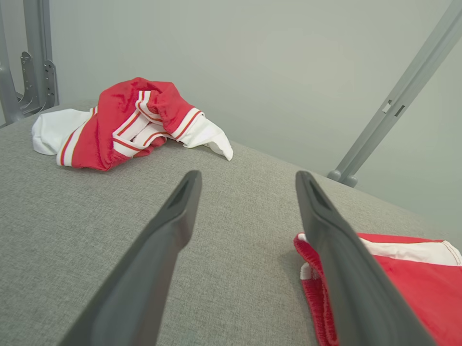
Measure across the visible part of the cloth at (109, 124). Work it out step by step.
Physical size: about 21.9 cm
Endpoints: (31, 131), (205, 117)
Apparent size = sqrt((205 - 31)^2 + (131 - 117)^2) = 175 px
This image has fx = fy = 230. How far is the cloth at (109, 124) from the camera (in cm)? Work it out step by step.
Depth = focal length * physical size / apparent size = 230 * 21.9 / 175 = 28.8 cm
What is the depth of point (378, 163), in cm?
70.4
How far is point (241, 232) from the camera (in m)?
0.25
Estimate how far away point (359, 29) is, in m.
0.53
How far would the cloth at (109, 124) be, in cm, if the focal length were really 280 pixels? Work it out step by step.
Depth = focal length * physical size / apparent size = 280 * 21.9 / 175 = 35.0 cm
